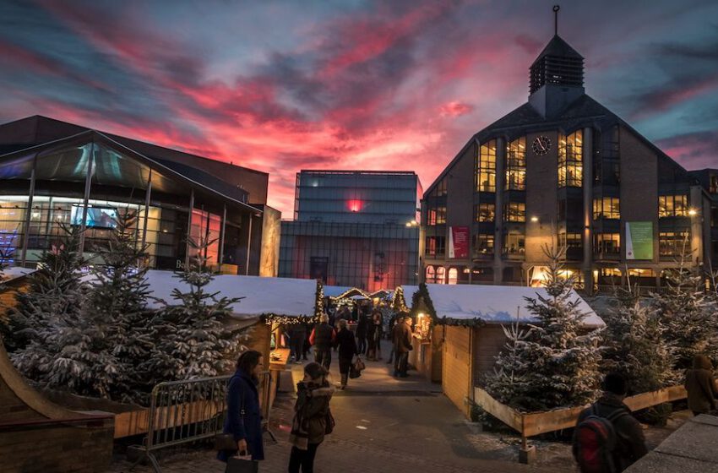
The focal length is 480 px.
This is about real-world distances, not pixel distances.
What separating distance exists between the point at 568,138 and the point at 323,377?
2147 inches

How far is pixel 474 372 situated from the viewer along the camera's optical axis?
11.1 metres

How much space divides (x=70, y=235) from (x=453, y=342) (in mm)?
10087

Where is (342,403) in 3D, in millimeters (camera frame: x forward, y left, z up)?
(12250, 419, -4248)

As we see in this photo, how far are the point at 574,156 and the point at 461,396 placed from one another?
47.8 m

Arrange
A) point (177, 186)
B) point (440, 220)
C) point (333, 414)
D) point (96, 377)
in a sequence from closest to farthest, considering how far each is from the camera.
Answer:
point (96, 377), point (333, 414), point (177, 186), point (440, 220)

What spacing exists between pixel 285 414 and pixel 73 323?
194 inches

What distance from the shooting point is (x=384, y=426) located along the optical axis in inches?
406

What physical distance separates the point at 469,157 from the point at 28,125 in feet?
161

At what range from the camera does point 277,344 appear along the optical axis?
16812 millimetres

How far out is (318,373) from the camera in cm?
573

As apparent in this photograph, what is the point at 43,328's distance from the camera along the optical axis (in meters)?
8.77

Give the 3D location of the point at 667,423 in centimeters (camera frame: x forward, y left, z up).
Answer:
(1138, -731, -443)

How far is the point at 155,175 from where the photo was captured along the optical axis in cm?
2967

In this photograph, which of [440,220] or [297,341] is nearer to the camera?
[297,341]

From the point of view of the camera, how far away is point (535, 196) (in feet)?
179

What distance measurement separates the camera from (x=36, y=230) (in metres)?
32.7

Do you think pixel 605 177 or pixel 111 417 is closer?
pixel 111 417

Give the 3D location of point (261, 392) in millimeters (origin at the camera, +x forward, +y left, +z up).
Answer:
(9758, 1979, -3161)

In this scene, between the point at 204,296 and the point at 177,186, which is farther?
the point at 177,186

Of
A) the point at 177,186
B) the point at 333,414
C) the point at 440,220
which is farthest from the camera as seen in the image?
the point at 440,220

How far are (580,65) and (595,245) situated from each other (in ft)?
91.5

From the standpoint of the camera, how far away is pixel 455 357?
42.0 feet
